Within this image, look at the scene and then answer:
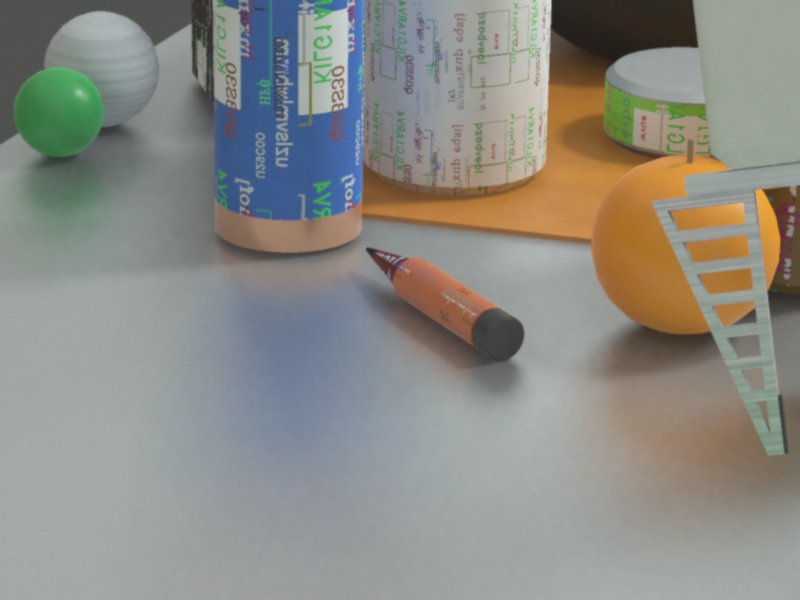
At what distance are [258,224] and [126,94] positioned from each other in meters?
0.176

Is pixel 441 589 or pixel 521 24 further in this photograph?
pixel 521 24

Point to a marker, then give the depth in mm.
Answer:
(452,304), 1200 mm

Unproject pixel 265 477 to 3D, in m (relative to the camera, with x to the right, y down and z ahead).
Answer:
(-0.049, 0.065, 1.076)

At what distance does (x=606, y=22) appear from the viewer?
152.4cm

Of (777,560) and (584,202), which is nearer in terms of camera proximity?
(777,560)

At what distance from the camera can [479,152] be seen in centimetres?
135.3

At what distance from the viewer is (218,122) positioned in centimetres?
129.0

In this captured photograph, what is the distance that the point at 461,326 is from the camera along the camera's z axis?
1192mm

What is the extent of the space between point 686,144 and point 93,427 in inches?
15.99

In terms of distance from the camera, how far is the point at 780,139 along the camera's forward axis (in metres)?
0.833

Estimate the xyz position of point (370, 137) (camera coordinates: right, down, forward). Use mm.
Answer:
(-14, -76, 1376)

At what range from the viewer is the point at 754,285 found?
0.856 metres

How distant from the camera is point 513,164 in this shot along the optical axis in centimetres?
136.3

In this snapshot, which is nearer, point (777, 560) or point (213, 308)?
point (777, 560)

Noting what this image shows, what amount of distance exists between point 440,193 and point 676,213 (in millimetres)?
211

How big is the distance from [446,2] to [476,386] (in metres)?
0.237

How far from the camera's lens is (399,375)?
116.9cm
